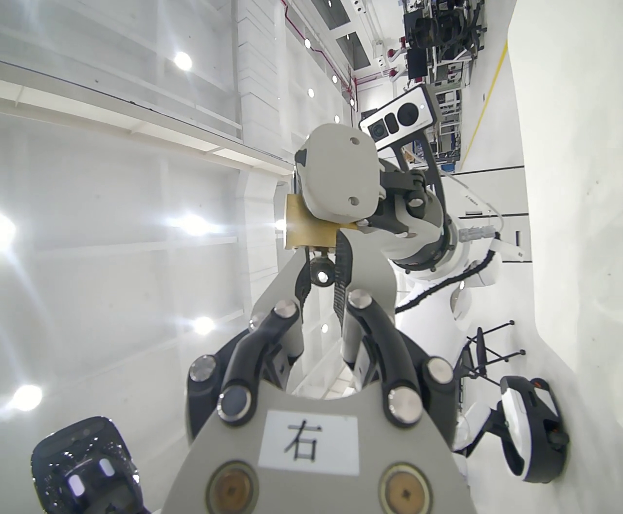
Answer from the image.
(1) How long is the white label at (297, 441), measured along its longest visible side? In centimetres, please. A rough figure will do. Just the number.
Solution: 2
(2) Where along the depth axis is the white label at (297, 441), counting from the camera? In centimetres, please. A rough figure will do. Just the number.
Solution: 5
